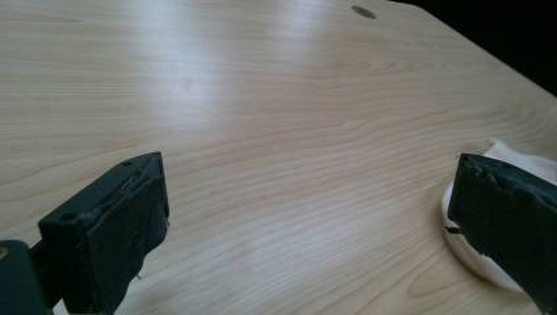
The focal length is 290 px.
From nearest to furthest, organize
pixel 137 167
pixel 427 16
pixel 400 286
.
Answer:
1. pixel 137 167
2. pixel 400 286
3. pixel 427 16

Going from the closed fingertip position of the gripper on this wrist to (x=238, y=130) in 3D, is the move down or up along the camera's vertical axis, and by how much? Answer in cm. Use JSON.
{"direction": "up", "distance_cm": 2.6}

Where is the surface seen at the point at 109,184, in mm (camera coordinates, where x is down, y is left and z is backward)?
(6, 40, -66)

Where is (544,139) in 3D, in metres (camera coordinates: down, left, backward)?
(-0.022, -0.330, -0.352)

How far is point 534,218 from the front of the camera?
63mm

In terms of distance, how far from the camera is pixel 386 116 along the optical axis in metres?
0.273

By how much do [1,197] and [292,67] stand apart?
233mm

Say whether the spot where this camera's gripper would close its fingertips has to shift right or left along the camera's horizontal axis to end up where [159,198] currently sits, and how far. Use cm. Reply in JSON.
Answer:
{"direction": "left", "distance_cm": 4.5}

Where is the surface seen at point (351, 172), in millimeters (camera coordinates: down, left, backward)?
(11, -52, -204)

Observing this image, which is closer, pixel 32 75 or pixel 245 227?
pixel 245 227

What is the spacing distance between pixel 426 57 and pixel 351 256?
1.279 ft

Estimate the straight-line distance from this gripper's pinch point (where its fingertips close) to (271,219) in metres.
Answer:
0.054

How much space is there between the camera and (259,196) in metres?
0.166

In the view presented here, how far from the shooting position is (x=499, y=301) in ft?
0.548

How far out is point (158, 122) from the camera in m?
0.181

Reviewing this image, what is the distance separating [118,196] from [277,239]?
100 millimetres

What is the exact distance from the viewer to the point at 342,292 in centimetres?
14.2

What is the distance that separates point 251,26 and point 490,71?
428mm

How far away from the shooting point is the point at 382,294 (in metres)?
0.148

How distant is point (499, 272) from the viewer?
6.67 inches

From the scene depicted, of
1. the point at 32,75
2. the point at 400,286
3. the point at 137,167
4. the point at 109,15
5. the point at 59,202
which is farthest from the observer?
the point at 109,15

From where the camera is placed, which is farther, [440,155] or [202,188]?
[440,155]

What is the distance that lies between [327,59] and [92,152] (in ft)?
0.826

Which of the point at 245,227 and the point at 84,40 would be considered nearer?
the point at 245,227

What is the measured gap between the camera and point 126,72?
204 mm

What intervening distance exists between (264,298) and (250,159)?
8.4 cm

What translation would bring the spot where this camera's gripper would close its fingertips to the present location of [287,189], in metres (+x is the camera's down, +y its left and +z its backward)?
(0.012, 0.004, -0.063)
